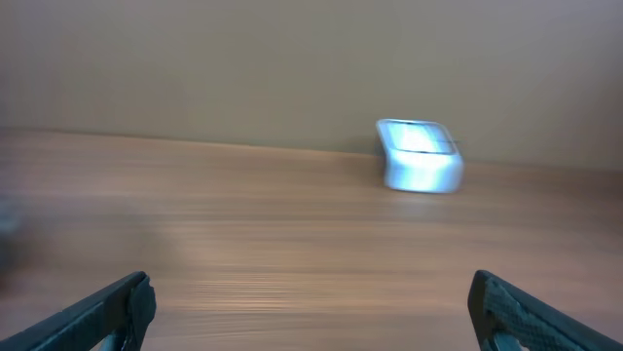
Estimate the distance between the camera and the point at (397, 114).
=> 63.1 centimeters
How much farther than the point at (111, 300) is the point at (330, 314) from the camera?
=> 22.2 centimeters
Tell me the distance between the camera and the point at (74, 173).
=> 45.6 centimeters
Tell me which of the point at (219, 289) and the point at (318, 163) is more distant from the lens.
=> the point at (318, 163)
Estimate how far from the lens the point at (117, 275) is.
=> 30.7 centimeters
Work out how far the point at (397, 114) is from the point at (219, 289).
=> 47.7 centimeters
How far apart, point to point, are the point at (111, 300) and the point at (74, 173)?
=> 48.5 centimeters
